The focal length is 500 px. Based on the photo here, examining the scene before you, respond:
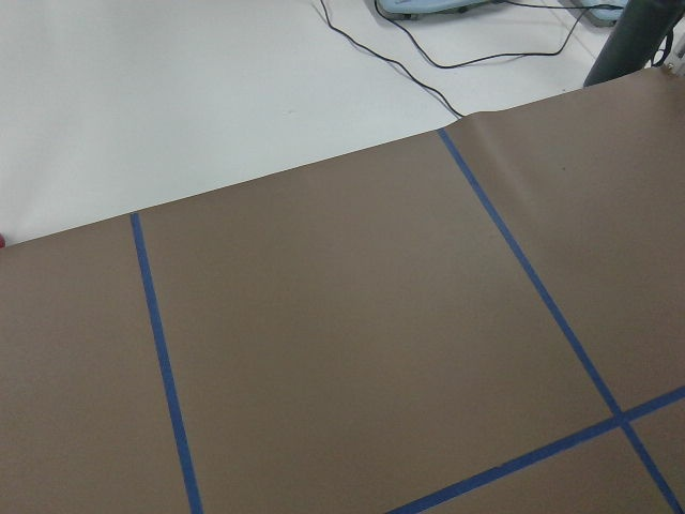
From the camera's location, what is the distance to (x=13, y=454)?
0.400m

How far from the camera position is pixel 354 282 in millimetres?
462

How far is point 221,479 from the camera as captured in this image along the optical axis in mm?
393

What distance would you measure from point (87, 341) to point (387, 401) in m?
0.268

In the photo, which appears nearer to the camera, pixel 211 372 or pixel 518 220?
pixel 211 372

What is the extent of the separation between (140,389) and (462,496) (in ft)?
0.911

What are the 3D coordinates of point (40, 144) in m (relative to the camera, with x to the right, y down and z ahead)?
(-0.382, -0.146, 0.625)

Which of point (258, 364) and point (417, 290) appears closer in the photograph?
point (258, 364)

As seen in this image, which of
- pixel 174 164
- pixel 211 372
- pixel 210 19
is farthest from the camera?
pixel 210 19

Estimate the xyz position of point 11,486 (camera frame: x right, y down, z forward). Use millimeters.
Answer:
(-262, 179, 390)

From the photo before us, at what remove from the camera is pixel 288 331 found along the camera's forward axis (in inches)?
17.44

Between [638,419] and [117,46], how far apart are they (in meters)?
0.781

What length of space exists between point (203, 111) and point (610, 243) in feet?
1.664

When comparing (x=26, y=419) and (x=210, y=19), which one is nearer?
(x=26, y=419)

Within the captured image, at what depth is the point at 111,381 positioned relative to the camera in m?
0.424

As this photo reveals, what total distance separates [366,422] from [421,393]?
0.052 m

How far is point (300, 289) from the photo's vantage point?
0.459 metres

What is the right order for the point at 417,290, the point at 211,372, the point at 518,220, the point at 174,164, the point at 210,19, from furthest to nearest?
the point at 210,19 > the point at 174,164 > the point at 518,220 > the point at 417,290 > the point at 211,372

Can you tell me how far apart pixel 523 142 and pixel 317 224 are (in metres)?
0.237

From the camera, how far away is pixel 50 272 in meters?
0.464

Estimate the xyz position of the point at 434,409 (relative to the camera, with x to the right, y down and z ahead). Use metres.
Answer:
(0.076, 0.125, 0.416)

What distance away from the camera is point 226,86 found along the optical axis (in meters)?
0.677

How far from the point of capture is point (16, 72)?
0.690 meters
